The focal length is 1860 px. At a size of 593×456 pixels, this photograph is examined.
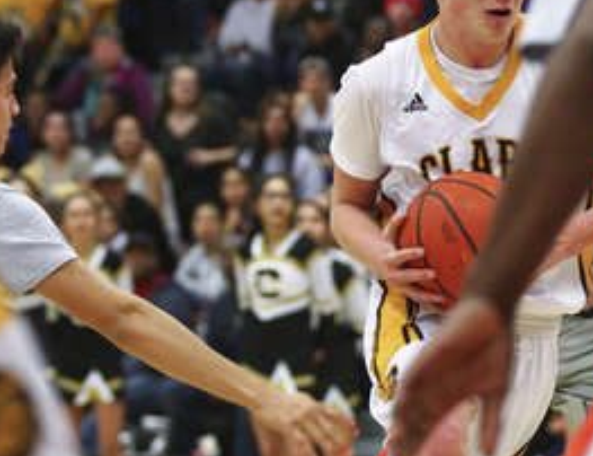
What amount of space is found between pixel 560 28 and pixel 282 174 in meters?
10.1

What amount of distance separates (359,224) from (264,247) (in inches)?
259

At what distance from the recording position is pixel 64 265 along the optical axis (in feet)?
13.2

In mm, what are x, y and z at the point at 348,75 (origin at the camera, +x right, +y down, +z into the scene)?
(141, -413, 5035)

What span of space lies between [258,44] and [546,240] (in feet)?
45.4

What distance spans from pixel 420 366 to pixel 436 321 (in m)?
2.56

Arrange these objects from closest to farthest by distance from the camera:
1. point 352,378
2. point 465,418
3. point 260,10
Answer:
point 465,418, point 352,378, point 260,10

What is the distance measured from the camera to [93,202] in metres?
12.4

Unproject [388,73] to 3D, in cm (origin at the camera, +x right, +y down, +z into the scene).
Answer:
(25, -42, 504)

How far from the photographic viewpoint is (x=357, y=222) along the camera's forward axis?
16.4 feet

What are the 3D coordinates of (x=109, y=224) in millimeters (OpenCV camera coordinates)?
(-1290, -24, 12993)

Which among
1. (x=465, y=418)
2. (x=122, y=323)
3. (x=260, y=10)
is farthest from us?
(x=260, y=10)

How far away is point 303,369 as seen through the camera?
37.4 ft

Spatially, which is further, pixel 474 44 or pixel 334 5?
pixel 334 5

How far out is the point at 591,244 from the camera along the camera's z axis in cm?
457

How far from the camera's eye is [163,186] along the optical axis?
46.9ft

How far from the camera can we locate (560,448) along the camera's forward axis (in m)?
11.0

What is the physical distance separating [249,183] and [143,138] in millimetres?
2130

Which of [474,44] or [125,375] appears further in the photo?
[125,375]

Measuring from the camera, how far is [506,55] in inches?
201

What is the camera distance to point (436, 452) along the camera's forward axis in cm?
447

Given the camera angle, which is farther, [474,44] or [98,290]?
[474,44]

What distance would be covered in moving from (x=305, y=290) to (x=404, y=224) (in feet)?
21.9
